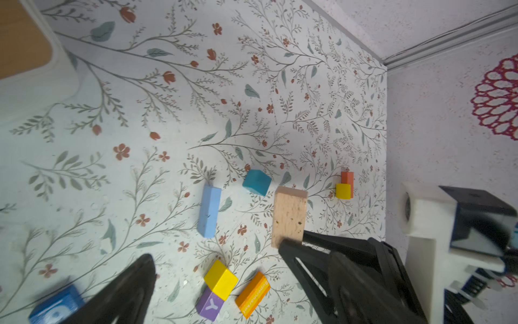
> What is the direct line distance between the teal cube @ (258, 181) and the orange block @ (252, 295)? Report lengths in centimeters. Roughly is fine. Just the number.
17
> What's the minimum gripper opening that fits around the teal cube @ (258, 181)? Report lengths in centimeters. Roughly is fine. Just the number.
4
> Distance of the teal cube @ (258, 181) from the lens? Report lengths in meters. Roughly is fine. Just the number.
0.28
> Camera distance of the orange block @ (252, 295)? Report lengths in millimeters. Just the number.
286
